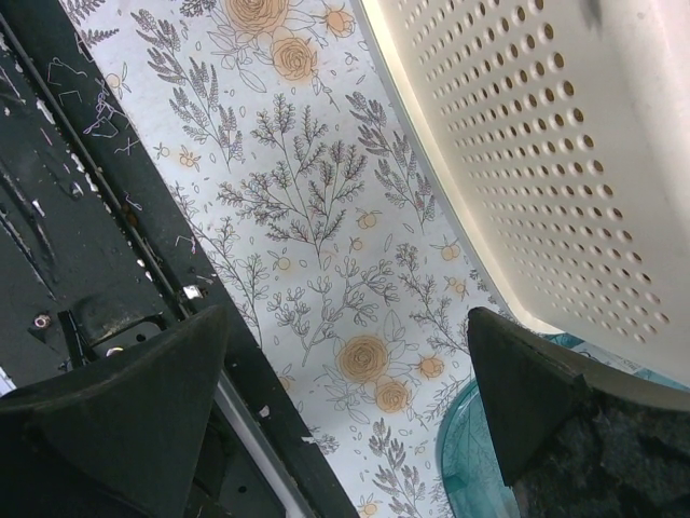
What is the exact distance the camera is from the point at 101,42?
0.26 meters

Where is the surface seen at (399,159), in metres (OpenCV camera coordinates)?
(0.036, -0.075, 0.303)

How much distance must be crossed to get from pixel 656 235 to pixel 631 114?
0.05 meters

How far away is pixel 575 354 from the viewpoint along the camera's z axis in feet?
0.32

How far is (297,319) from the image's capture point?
1.030ft

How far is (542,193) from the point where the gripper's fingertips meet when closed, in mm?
119

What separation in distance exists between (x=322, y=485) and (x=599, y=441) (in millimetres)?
326

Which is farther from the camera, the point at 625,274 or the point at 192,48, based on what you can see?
the point at 192,48

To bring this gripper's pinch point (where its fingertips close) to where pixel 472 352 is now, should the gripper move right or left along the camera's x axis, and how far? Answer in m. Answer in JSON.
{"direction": "right", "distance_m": 0.043}

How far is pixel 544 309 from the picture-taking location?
0.28m

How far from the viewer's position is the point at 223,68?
10.79 inches

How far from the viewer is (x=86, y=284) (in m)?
0.28

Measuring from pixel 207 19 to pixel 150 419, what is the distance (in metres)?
0.26

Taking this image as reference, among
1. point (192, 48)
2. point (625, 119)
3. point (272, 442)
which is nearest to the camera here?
point (625, 119)

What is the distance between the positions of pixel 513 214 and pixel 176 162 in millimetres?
216

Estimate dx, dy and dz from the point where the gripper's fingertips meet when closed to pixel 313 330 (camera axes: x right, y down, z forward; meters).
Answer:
(-0.026, 0.032, 0.168)

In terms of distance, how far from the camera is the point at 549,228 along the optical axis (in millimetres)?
210

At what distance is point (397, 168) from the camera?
0.998ft

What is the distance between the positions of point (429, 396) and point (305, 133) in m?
0.23

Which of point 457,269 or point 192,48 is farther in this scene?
point 457,269

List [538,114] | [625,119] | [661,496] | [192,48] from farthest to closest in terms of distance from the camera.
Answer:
[192,48] > [538,114] > [625,119] > [661,496]

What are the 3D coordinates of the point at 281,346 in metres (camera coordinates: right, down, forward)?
(-0.050, 0.062, 0.316)

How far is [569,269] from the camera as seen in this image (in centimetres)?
21.6

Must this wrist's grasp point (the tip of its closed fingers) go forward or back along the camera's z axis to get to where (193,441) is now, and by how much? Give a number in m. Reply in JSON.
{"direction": "back", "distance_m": 0.032}

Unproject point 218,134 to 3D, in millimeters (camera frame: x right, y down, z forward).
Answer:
(-87, -87, 281)

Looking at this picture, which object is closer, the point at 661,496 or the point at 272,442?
the point at 661,496

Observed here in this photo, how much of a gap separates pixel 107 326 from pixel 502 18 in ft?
0.97
